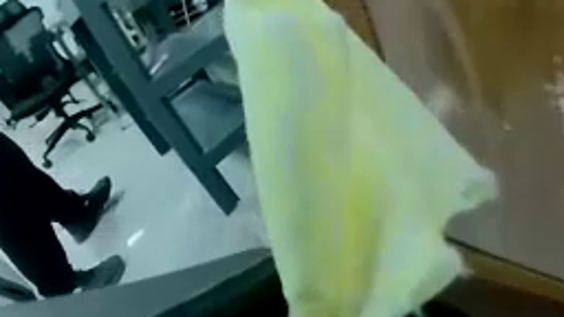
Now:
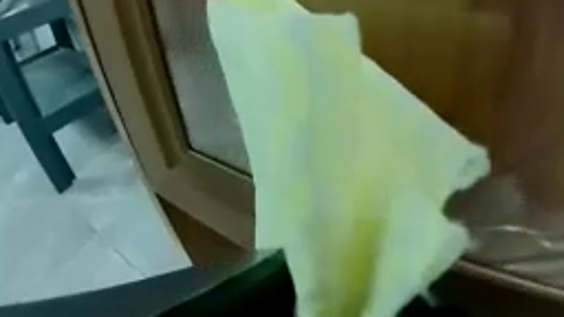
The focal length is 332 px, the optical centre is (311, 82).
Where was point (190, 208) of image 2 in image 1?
hidden
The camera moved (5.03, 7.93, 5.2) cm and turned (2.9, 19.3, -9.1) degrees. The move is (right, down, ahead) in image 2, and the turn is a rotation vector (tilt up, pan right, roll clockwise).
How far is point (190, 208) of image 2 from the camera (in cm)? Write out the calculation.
Same point in image 1: hidden, so can't triangulate
Depth ≈ 17.5 cm
